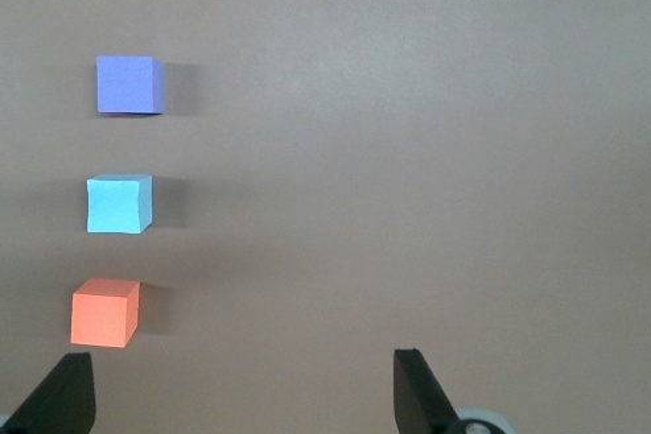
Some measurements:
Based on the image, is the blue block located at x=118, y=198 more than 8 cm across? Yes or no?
No.
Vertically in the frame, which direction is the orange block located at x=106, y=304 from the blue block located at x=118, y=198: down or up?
Down.
